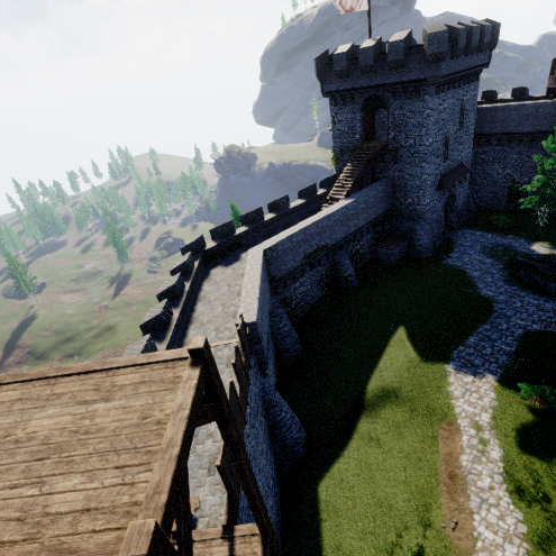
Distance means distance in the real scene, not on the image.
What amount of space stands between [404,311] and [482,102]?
97.4 ft

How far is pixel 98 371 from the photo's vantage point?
236 inches

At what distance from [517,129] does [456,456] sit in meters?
34.5

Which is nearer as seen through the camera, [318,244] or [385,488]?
[385,488]

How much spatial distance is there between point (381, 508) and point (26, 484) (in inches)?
624

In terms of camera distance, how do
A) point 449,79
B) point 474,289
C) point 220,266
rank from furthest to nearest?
1. point 449,79
2. point 474,289
3. point 220,266

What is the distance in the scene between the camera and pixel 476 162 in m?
40.6

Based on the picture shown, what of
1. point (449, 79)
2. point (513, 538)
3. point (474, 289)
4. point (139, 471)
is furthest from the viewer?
point (449, 79)

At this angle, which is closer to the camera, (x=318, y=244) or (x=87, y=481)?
(x=87, y=481)

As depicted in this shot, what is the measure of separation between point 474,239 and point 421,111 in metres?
13.2

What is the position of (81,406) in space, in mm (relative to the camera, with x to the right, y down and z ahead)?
(-2939, 1932, 5344)

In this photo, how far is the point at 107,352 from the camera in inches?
2621

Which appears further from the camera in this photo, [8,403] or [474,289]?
[474,289]

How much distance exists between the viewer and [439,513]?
1433cm

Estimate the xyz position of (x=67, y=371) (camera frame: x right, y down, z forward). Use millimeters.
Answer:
(-3553, 1597, 6098)

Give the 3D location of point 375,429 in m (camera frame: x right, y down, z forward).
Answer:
(5.49, 8.53, 19.40)

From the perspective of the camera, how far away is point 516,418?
1671cm

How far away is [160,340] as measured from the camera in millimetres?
16263

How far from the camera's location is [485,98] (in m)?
40.9

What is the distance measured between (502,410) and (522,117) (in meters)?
31.5

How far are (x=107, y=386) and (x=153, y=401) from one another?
40.0 inches

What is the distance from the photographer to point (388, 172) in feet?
109

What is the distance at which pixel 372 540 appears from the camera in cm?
1452
